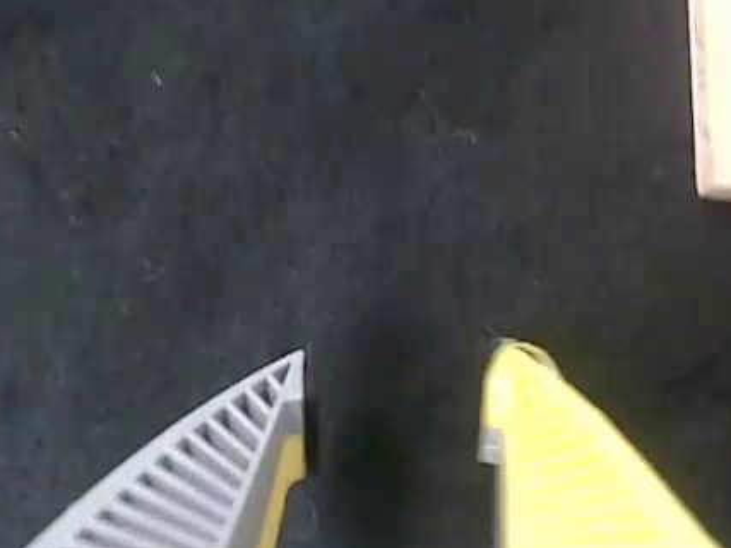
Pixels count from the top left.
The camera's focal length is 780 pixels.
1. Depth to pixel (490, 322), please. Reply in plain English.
Estimated at 13.8 cm.
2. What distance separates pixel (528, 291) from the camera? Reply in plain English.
Estimated at 13.8 cm.
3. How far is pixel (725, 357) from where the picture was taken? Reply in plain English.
Close to 13.4 cm.
